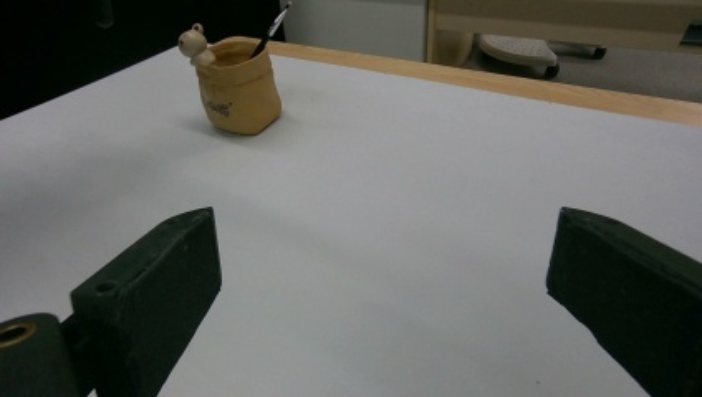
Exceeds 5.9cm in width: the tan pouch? Yes
